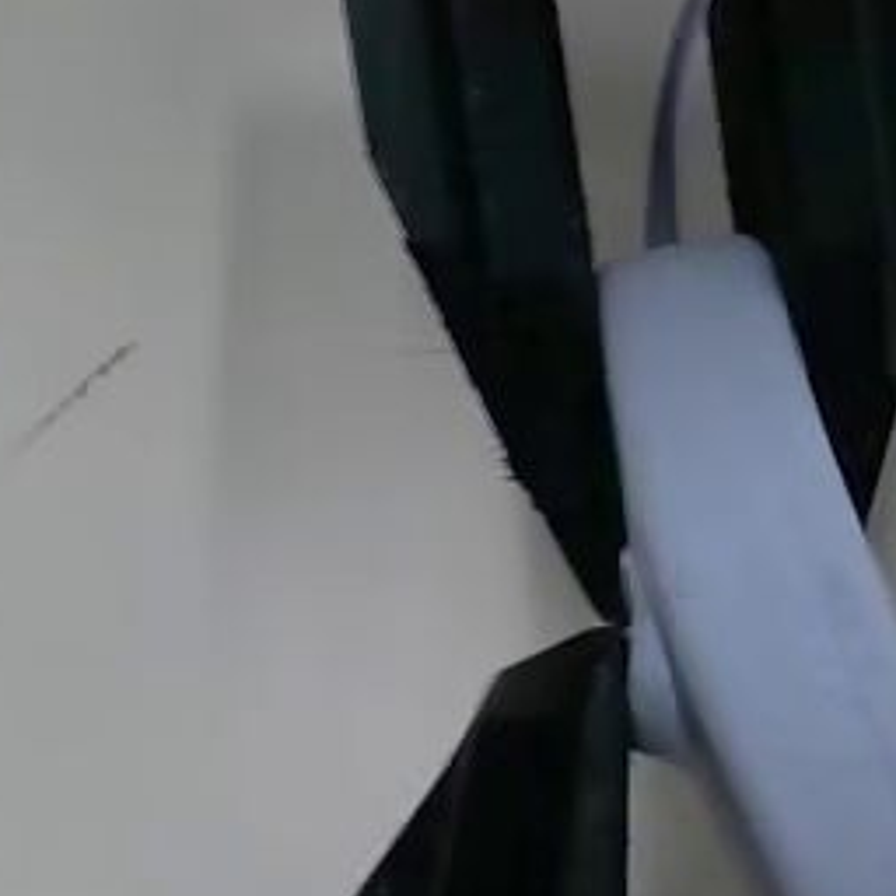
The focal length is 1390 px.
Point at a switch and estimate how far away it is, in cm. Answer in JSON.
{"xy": [782, 631], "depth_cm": 8.4}
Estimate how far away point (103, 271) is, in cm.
17.8
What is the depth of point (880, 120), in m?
0.100
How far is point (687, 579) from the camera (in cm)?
8.6
